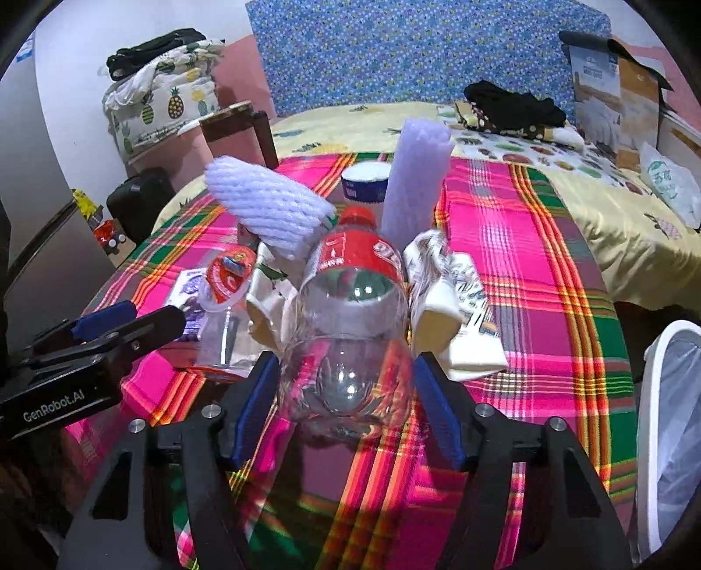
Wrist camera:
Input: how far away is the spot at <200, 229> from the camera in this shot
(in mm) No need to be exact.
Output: 311 millimeters.
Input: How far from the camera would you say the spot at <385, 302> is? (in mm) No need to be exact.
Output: 117 millimeters.
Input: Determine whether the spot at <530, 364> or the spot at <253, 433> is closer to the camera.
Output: The spot at <253, 433>.
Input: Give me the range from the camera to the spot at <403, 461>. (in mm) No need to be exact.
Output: 111 millimeters.
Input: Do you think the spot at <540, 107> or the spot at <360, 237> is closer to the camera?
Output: The spot at <360, 237>.
